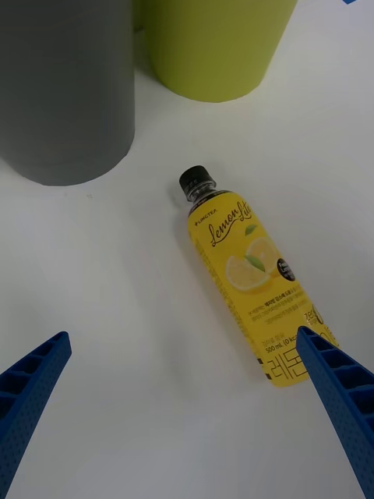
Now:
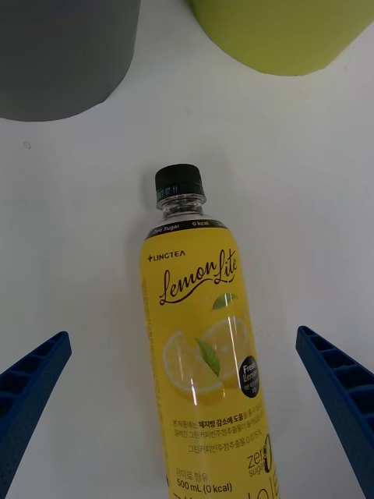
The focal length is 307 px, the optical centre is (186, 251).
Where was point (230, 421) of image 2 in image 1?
[283, 296]
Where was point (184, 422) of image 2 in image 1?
[256, 309]
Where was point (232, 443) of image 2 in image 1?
[290, 308]
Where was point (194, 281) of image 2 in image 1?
[228, 223]
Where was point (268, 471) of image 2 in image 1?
[321, 323]
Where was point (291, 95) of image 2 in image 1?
[244, 109]
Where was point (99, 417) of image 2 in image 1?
[198, 350]
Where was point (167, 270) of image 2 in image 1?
[210, 224]
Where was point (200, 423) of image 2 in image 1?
[266, 304]
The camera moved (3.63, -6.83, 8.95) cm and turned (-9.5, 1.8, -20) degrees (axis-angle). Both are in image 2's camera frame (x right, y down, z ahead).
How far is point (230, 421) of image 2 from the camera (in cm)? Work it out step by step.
In image 1: (283, 296)
Lens distortion: small
Corrected for the turn = (283, 296) rotated by (9.5, -1.8, 20) degrees = (259, 274)
Parallax in y = 274 - 421 = -147 px
Pixels from centre = 274 - 251 = 23 px
Depth = (focal length · move down - pixels from centre · move ahead) / parallax = (307 · (-6.83) - 23 · 8.95) / (-147) = (-2096.81 - 205.85) / (-147) = -2302.66 / (-147) = 15.7 cm
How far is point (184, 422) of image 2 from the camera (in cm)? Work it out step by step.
In image 1: (256, 309)
Lens distortion: small
Corrected for the turn = (256, 309) rotated by (9.5, -1.8, 20) degrees = (230, 276)
Parallax in y = 276 - 422 = -146 px
Pixels from centre = 276 - 251 = 25 px
Depth = (focal length · move down - pixels from centre · move ahead) / parallax = (307 · (-6.83) - 25 · 8.95) / (-146) = (-2096.81 - 223.75) / (-146) = -2320.56 / (-146) = 15.9 cm
